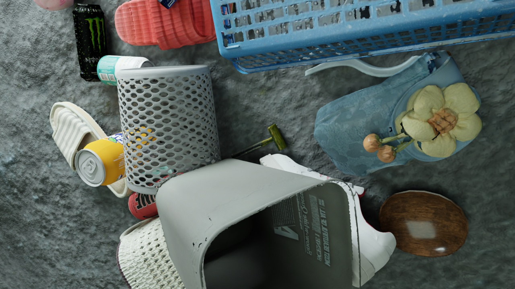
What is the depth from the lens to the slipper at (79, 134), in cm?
77.1
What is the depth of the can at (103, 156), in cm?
67.4
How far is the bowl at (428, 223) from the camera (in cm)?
52.3
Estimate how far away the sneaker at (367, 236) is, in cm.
55.6
